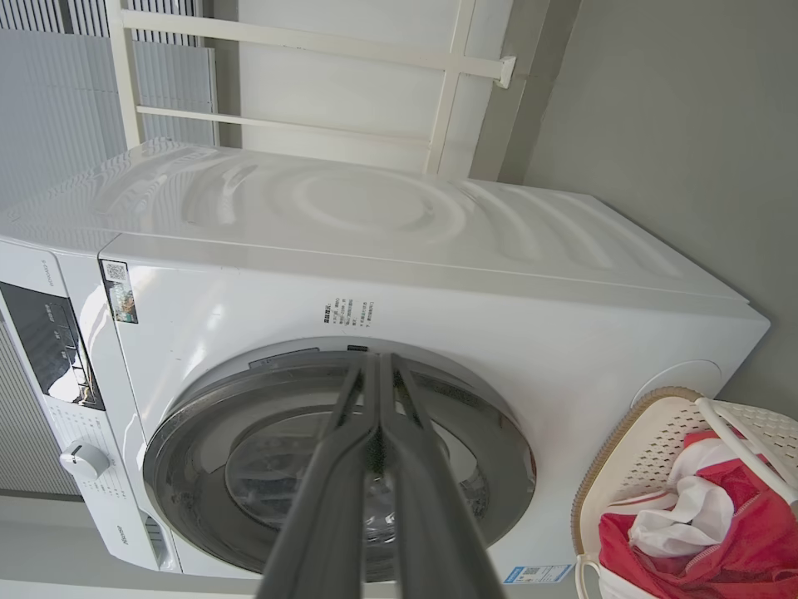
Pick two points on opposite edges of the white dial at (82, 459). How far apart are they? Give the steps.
Physical size ≈ 5.6 cm
Endpoints: (68, 445), (98, 475)
Size in the image = √((98 − 68)² + (475 − 445)²) = 42 px
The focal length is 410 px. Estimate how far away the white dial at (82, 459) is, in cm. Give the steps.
Depth = focal length × physical size / size in the image = 410 × 5.6 / 42 = 54.7 cm
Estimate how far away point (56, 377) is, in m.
0.484
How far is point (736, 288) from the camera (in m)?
0.476
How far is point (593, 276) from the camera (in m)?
0.462
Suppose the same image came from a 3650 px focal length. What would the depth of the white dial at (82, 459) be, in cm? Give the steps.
Depth = focal length × physical size / size in the image = 3650 × 5.6 / 42 = 486.7 cm
